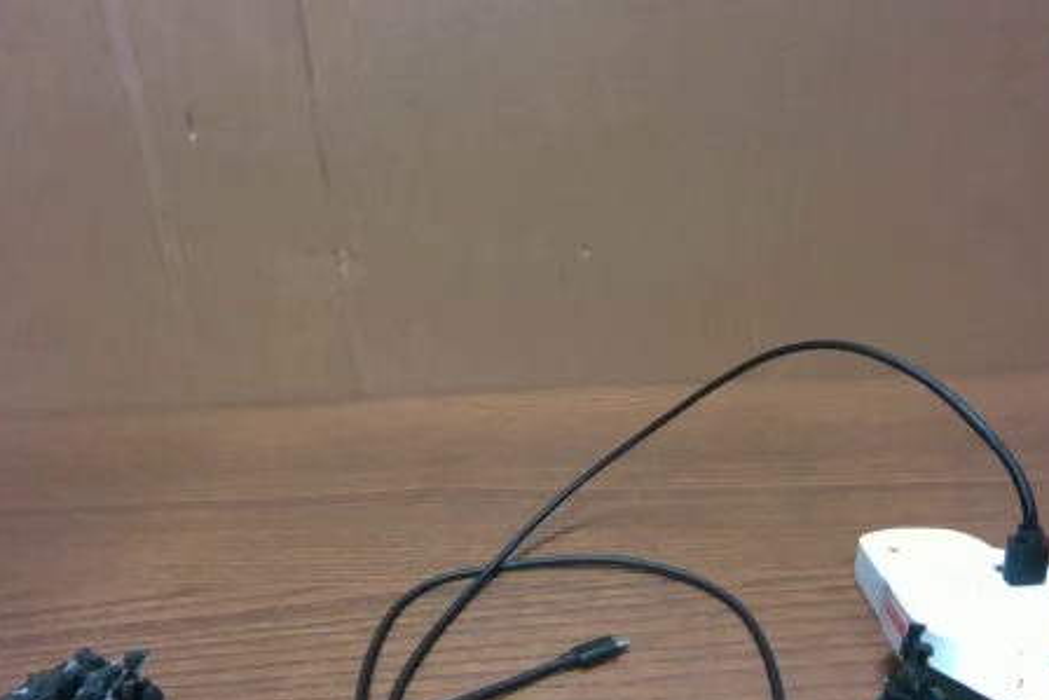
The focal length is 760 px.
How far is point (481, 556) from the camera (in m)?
0.434
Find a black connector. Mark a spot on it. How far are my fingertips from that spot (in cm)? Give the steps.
Where the fingertips would meet: at (509, 697), depth ≈ 9.5 cm
Black connector: at (1024, 570), depth ≈ 28.3 cm
Forward = object depth − fingertip depth = 28.3 − 9.5 = 18.8 cm
Right of the fingertips ≈ 19.4 cm
Down from the fingertips ≈ 2.2 cm
Distance = √(forward² + right² + down²) = √(18.8² + 19.4² + 2.2²) = 27.1 cm
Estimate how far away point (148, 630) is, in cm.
39.8
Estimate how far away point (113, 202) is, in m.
0.600
